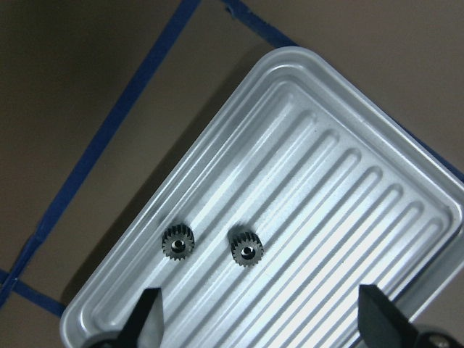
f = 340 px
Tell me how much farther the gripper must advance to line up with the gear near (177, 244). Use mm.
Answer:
66 millimetres
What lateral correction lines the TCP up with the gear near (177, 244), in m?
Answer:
left: 0.049 metres
